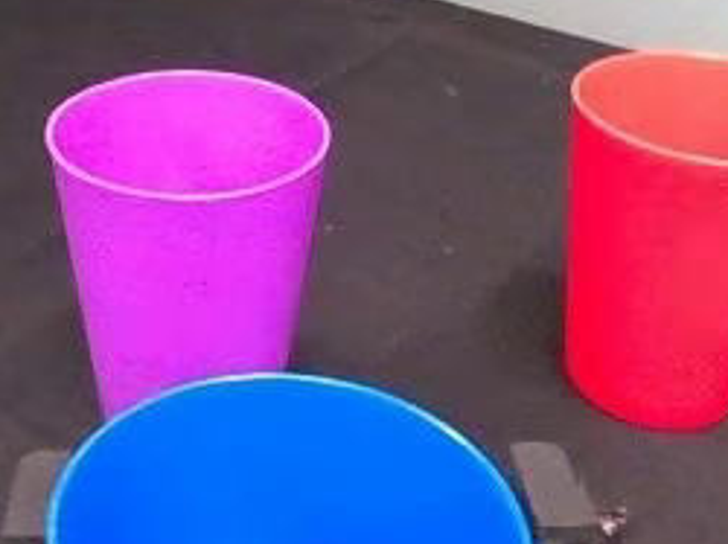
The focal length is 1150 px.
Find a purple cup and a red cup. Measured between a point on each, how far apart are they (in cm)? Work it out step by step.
Purple cup: pixel (190, 170), depth ≈ 29.6 cm
Red cup: pixel (709, 161), depth ≈ 24.4 cm
Gap across the image ≈ 11.2 cm
Depth gap = 29.6 − 24.4 = 5.2 cm
Distance = √(gap across the image² + depth gap²) = √(11.2² + 5.2²) = 12.3 cm
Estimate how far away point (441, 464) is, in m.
0.170
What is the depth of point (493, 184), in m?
0.404
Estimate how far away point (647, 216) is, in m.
0.258
